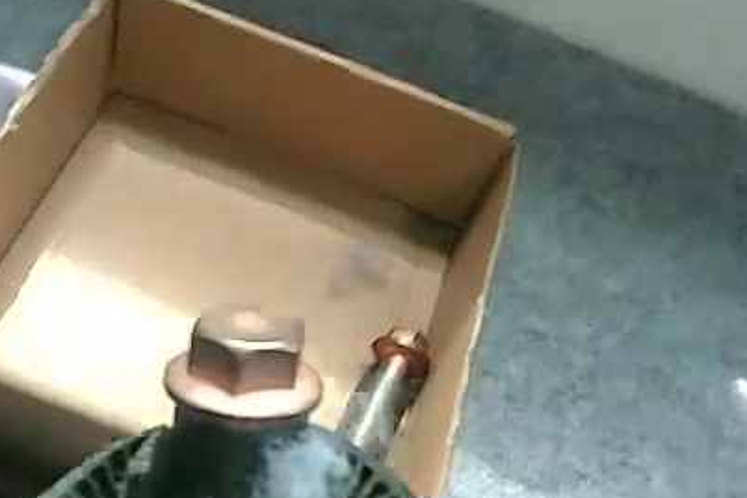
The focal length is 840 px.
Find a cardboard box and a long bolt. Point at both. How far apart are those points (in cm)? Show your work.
Cardboard box: at (192, 162), depth ~ 32.4 cm
Long bolt: at (374, 413), depth ~ 26.3 cm
Difference in the image plane ~ 10.9 cm
Depth difference = 32.4 - 26.3 = 6.1 cm
Straight-line distance = sqrt(difference in the image plane**2 + depth difference**2) = sqrt(10.9**2 + 6.1**2) = 12.5 cm
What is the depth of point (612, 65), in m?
0.406
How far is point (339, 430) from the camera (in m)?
0.263
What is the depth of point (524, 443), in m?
0.288
